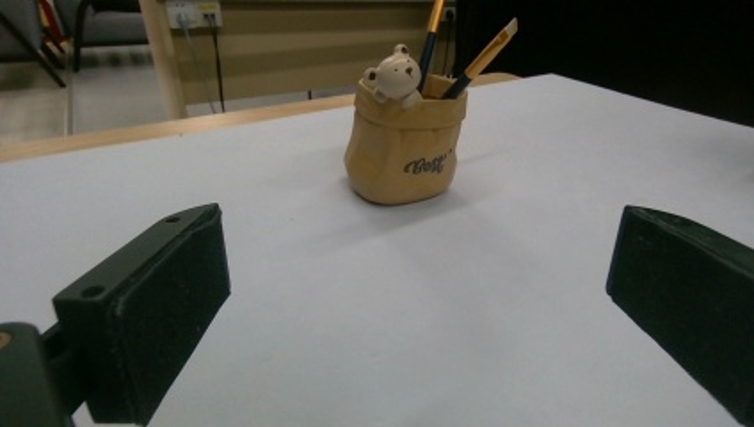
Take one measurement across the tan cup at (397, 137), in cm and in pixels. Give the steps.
Physical span ≈ 7.3 cm
Edge pixels: (353, 130), (455, 147)
Span in the image = √((455 − 353)² + (147 − 130)²) = 103 px
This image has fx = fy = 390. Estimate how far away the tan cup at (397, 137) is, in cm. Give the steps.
Depth = focal length × physical span / span in the image = 390 × 7.3 / 103 = 27.6 cm
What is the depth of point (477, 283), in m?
0.22
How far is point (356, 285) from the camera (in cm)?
21.3
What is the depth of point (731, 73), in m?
0.94
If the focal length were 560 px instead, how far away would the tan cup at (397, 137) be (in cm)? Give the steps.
Depth = focal length × physical span / span in the image = 560 × 7.3 / 103 = 39.7 cm
